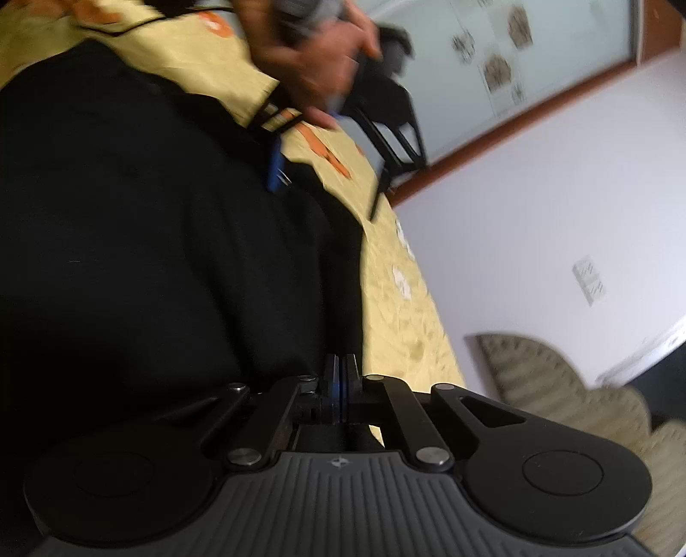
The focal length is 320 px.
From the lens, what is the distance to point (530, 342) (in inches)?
42.62

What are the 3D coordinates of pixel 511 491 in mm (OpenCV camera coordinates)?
(30, 36, 42)

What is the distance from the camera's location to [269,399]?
0.082 m

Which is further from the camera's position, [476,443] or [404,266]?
[404,266]

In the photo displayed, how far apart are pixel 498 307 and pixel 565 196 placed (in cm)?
60.2

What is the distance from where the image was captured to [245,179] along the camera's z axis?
0.233m

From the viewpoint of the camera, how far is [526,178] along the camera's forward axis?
122.0cm

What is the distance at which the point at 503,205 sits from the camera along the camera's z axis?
1.266 m

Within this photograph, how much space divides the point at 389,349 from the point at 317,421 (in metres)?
0.283

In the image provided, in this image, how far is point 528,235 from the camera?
3.889ft

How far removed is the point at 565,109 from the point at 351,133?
1.129 m

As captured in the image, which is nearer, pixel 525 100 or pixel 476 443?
pixel 476 443

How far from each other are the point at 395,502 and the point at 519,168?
157.1cm

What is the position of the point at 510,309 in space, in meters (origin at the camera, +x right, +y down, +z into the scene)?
(0.696, 0.090, 1.175)

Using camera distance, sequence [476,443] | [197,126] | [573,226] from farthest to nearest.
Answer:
[573,226] > [197,126] > [476,443]

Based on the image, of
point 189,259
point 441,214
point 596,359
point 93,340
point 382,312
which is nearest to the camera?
point 93,340

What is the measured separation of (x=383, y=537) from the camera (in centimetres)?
3.7

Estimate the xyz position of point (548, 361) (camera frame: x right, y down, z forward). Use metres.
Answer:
(0.806, 0.289, 1.024)

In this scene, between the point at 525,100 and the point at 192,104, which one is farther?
the point at 525,100

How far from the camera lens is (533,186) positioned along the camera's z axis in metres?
1.198

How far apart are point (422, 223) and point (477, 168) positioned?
0.395 m

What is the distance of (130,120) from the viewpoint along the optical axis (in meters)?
0.144

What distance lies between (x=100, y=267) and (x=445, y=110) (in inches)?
54.00
